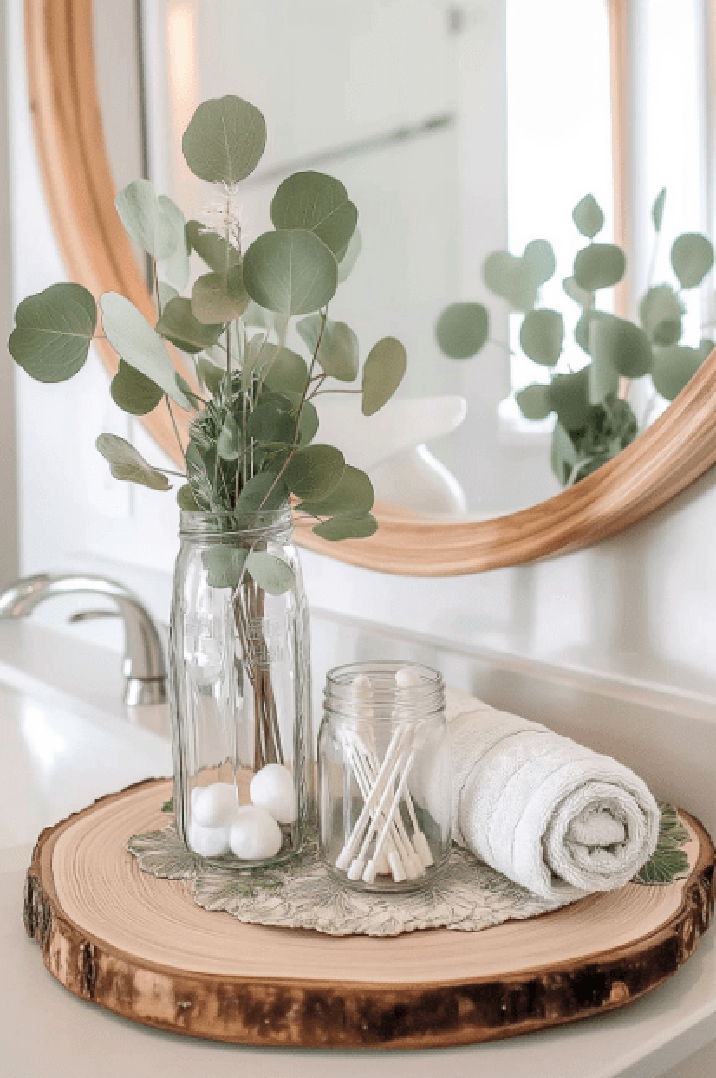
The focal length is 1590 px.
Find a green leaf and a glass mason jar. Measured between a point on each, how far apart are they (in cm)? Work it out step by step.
Green leaf: pixel (139, 344), depth: about 77.3 cm
Glass mason jar: pixel (240, 692), depth: about 81.7 cm
Offset across the image: about 18.0 cm
Depth offset = 81.7 - 77.3 = 4.4 cm
Total distance = sqrt(offset across the image^2 + depth offset^2) = sqrt(18.0^2 + 4.4^2) = 18.5 cm
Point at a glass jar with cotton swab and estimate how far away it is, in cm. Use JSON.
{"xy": [385, 777], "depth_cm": 76.7}
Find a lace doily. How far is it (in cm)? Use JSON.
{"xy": [338, 903], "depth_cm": 76.4}
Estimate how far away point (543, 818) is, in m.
0.74
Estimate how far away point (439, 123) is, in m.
0.98
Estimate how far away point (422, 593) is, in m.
1.03
